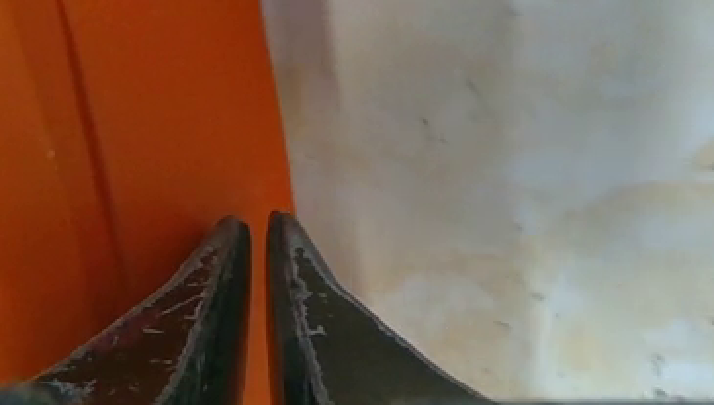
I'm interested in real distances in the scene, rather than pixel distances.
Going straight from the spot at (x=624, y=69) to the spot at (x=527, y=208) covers 3.0 centimeters.
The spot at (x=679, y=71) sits 13.1 centimeters from the camera.
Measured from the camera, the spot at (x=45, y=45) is 10.8 centimeters away.
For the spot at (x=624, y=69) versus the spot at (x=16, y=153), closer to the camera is the spot at (x=16, y=153).
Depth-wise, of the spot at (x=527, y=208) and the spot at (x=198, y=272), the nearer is the spot at (x=198, y=272).
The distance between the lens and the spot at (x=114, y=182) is 12.1 centimeters.
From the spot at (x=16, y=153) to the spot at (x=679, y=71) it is 9.6 centimeters.
